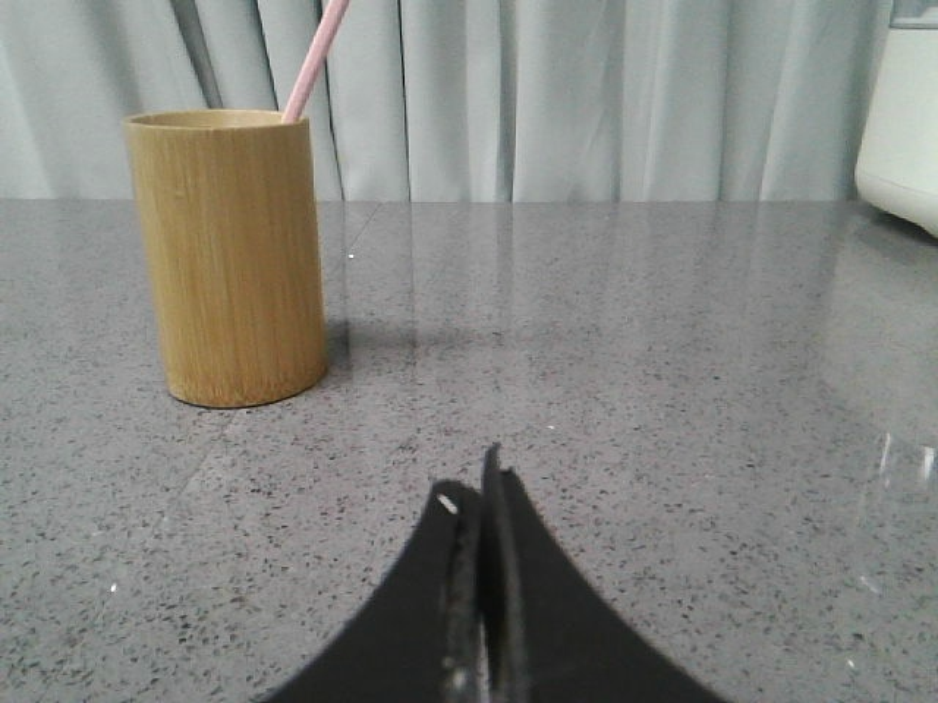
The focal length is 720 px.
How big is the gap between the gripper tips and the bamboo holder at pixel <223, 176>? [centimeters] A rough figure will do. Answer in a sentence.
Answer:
The bamboo holder at pixel <223, 176> sits 24 centimeters from the gripper's fingertips.
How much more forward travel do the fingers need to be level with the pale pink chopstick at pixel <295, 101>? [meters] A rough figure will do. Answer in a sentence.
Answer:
To be level with the pale pink chopstick at pixel <295, 101>, the gripper must still advance 0.24 meters.
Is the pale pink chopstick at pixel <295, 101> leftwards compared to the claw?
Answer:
Yes
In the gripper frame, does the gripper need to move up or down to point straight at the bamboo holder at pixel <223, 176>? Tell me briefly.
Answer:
You'd move up.
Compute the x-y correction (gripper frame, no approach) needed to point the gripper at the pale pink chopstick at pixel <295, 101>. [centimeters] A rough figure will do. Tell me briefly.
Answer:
You'd move 8 centimeters left and 5 centimeters up.
